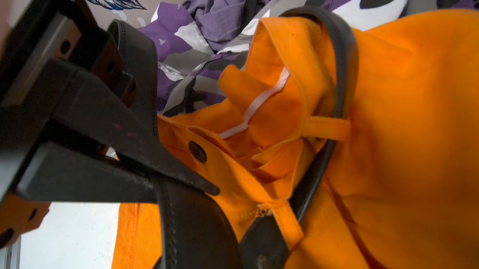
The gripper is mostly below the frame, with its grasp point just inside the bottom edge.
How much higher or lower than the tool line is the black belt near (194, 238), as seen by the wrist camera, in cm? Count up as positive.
2.5

